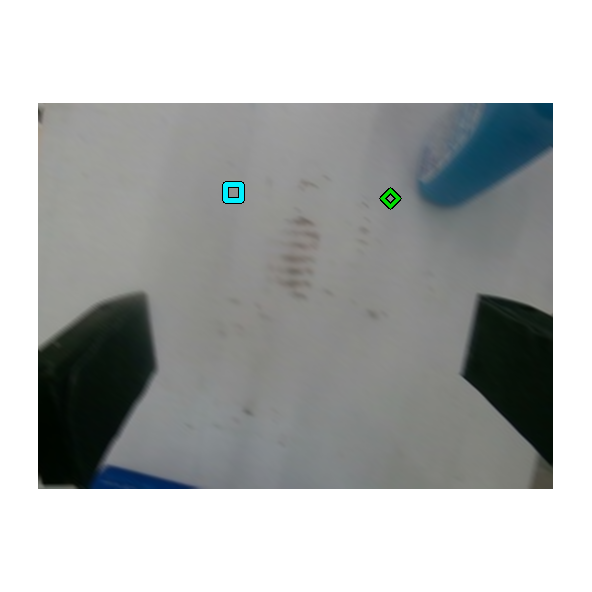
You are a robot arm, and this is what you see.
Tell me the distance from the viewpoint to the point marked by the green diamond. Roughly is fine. 314 millimeters
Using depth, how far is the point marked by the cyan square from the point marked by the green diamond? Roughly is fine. 141 millimeters
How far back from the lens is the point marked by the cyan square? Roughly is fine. 317 millimeters
